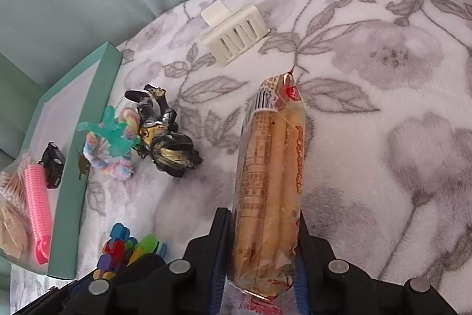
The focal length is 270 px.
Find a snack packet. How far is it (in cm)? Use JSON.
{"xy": [271, 153], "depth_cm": 10.0}
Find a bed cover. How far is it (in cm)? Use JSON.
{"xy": [442, 169], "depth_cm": 11.3}
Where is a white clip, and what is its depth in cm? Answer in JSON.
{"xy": [234, 32], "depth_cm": 19.8}
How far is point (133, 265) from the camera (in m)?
0.125
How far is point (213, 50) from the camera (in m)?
0.202
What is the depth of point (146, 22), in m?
0.324
